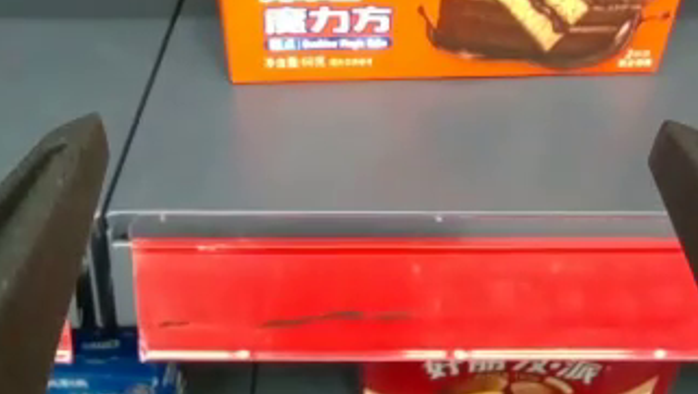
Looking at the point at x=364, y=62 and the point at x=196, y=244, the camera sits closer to the point at x=196, y=244.
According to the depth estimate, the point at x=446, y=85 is 0.29 m from the camera.
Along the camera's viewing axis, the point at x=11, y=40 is 0.31 m out.
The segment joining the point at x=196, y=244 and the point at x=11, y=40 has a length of 0.16 m.
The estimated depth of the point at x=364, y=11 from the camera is 0.27 m.
